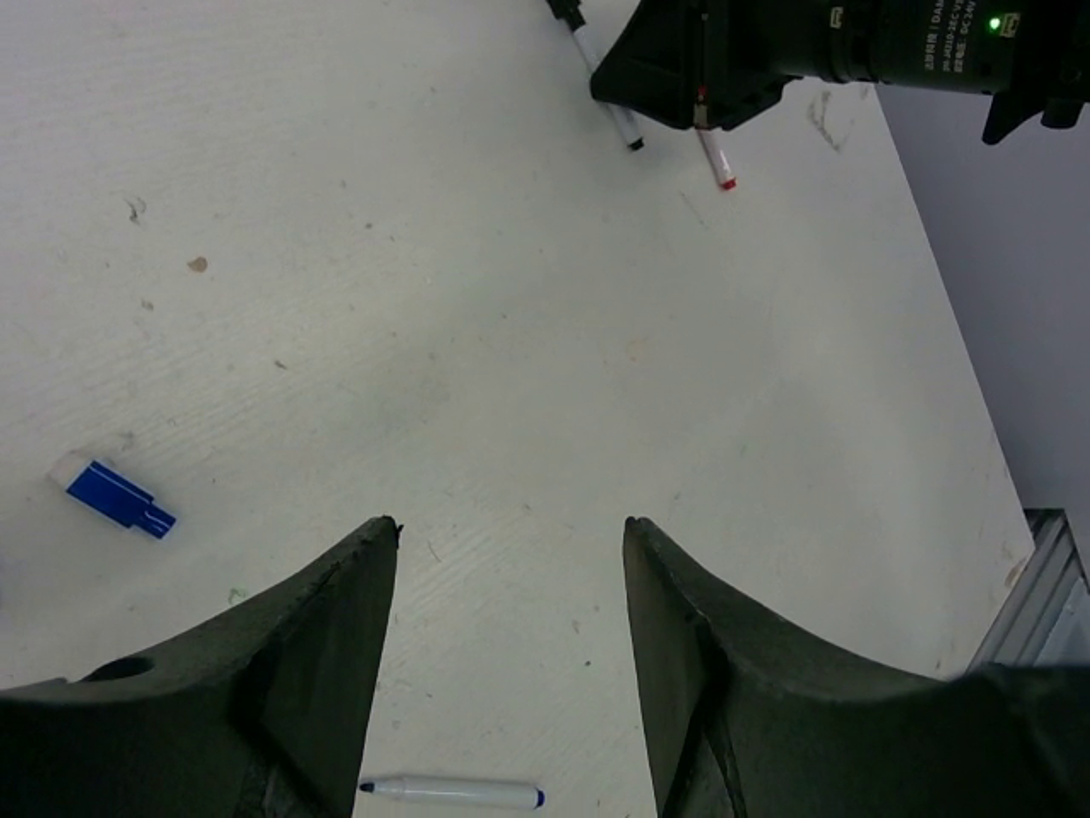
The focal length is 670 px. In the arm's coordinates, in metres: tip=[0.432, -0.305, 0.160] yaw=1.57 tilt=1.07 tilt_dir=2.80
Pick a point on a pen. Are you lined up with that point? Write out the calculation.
Pen: pixel (406, 788)
Spot straight below the gripper: (343, 513)
Gap right in the picture ≈ 0.030 m
Gap up in the picture ≈ -0.113 m
Picture right, in the arm's axes = (cos(yaw), sin(yaw)) = (cos(1.57), sin(1.57)) = (0.001, 1.000)
Picture up, in the arm's axes = (-sin(yaw), cos(yaw)) = (-1.000, 0.001)
Move = gap right × picture right + gap up × picture up = 0.030 × (0.001, 1.000) + (-0.113) × (-1.000, 0.001) = (0.113, 0.030) m
New position = tip + move = (0.432, -0.305) + (0.113, 0.030) = (0.545, -0.275) m
Length of the move = √(0.113² + 0.030²) = 0.117 m
Lined up (within 0.02 m)? 0.117 ≥ 0.02, so no
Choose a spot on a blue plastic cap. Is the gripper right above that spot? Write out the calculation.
Blue plastic cap: pixel (99, 486)
Spot straight below the gripper: (343, 513)
Gap right in the picture ≈ -0.085 m
Gap up in the picture ≈ 0.009 m
Picture right, in the arm's axes = (cos(yaw), sin(yaw)) = (cos(1.57), sin(1.57)) = (0.001, 1.000)
Picture up, in the arm's axes = (-sin(yaw), cos(yaw)) = (-1.000, 0.001)
Move = gap right × picture right + gap up × picture up = -0.085 × (0.001, 1.000) + 0.009 × (-1.000, 0.001) = (-0.009, -0.085) m
New position = tip + move = (0.432, -0.305) + (-0.009, -0.085) = (0.423, -0.390) m
Length of the move = √((-0.009)² + (-0.085)²) = 0.085 m
Lined up (within 0.02 m)? 0.085 ≥ 0.02, so no
